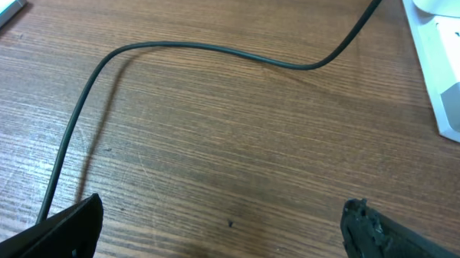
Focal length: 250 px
how far sideways is the phone at [1, 2] from the tool tip
Left 20.5 cm

Tell me how far into the scene the phone at [1, 2] sits, measured from the camera.
22.6 cm

What is the up/down distance the TCP must travel in the tool frame to align with the phone at [1, 2]?
Up 7.5 cm

